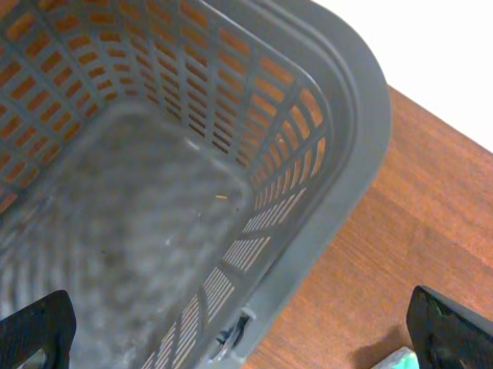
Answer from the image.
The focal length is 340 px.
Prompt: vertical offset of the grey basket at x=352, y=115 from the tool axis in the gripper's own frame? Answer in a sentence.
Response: The TCP, moving up or down in gripper coordinates to center on the grey basket at x=352, y=115, needs to go 0.033m up.

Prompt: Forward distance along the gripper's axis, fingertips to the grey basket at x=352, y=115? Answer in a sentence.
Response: The gripper's remaining advance to be level with the grey basket at x=352, y=115 is 0.087m.

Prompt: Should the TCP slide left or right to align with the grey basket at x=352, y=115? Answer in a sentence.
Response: The lateral correction needed for the grey basket at x=352, y=115 is to the right.

